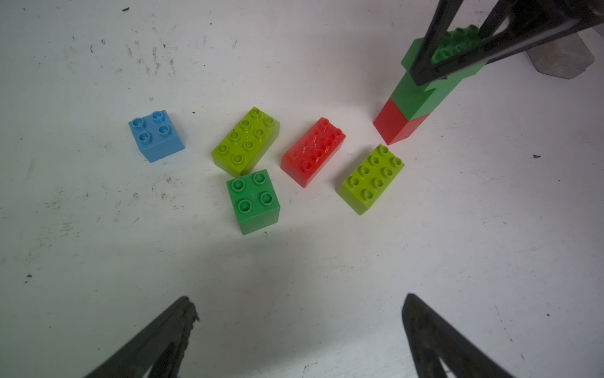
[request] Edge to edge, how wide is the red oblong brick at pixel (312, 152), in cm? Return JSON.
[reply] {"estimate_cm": 3.2}
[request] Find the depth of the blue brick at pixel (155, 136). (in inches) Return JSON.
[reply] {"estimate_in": 7.2}
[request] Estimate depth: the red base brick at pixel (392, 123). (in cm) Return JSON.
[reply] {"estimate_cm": 22.3}
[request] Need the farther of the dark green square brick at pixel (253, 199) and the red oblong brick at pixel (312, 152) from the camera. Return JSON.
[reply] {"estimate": "red oblong brick"}
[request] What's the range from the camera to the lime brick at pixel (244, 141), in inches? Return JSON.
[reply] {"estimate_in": 7.6}
